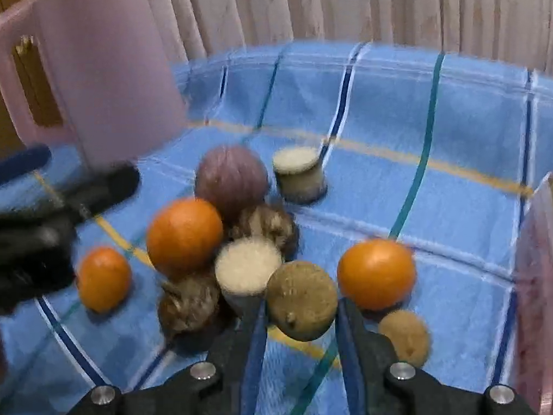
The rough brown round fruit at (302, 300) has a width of 2.6 cm.
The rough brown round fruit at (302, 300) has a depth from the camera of 11.0 cm.
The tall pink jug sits 25.1 cm from the camera.
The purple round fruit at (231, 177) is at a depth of 19.1 cm.
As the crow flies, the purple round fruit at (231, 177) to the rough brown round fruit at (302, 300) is 10.4 cm.
